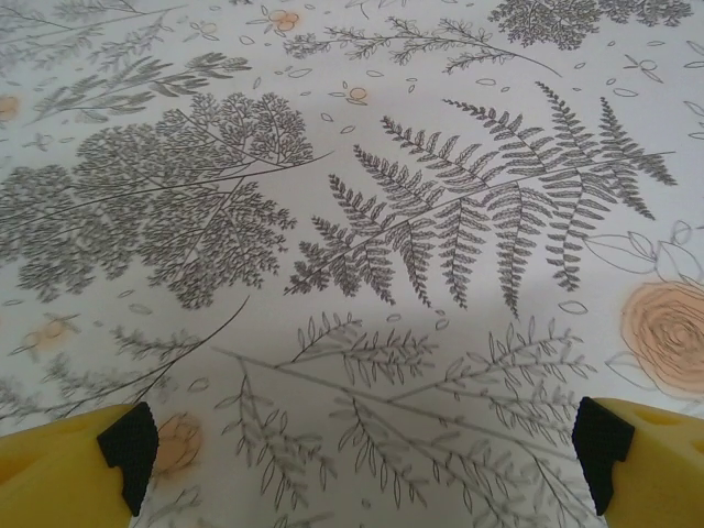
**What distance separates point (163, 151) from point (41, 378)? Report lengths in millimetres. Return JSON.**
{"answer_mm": 104}

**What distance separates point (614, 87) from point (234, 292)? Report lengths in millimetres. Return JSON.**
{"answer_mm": 186}

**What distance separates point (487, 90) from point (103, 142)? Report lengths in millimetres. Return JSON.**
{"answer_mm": 179}

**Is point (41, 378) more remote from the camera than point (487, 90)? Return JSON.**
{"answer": false}

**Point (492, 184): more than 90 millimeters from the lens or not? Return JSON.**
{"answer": true}

